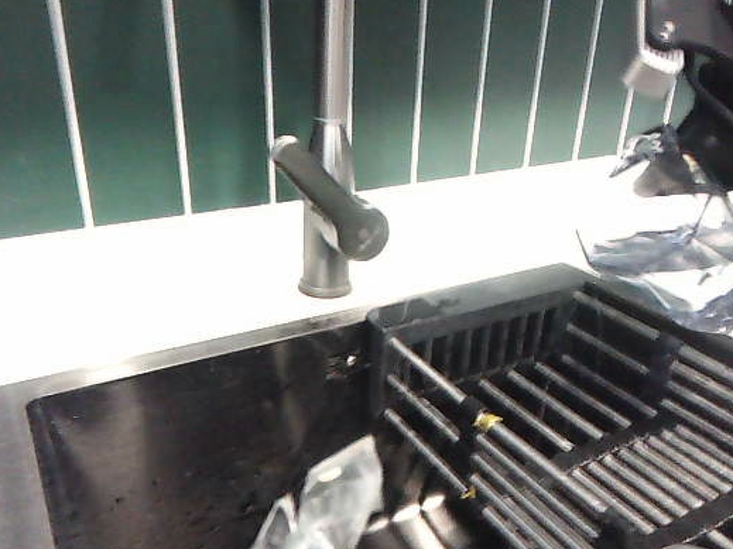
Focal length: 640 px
The image puts the rack at 571,425 at a depth of 50.2 cm.
The image puts the white tabletop at 106,299 at a depth of 51.0 cm.
The image puts the spot at 627,306 at a depth of 53.4 cm.
The image puts the sink at 9,433 at a depth of 34.5 cm.
The image puts the spot at 530,316 at a depth of 54.7 cm.
